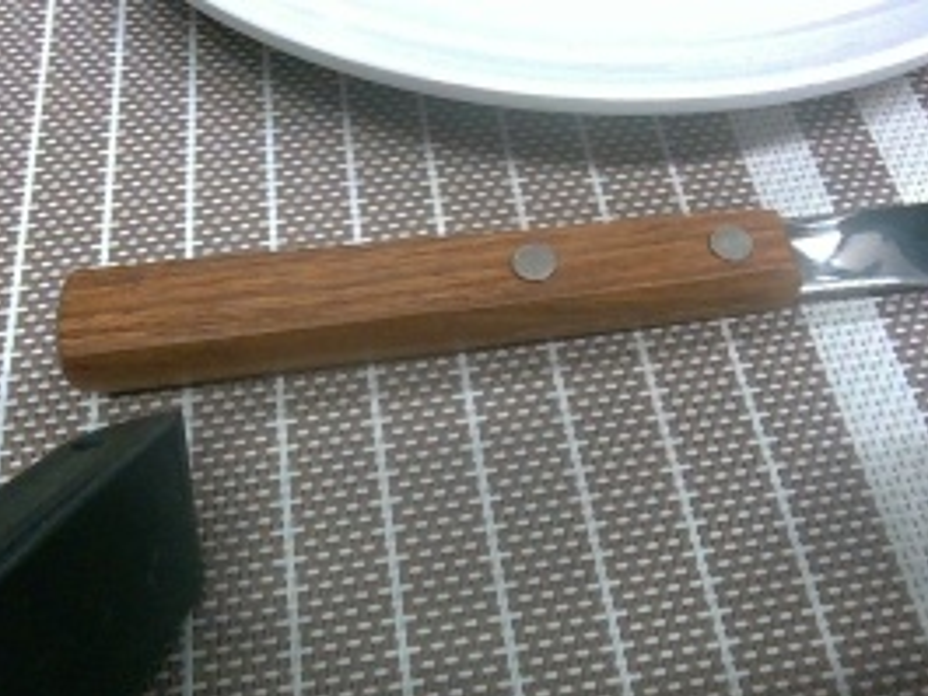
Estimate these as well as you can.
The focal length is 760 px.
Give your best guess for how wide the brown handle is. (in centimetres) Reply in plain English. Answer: Best guess: 1.5 centimeters.
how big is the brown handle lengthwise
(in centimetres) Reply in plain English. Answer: Around 9.5 centimeters, longest side.
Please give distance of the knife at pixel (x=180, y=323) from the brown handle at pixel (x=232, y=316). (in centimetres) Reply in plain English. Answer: It's about 0.7 centimeters.
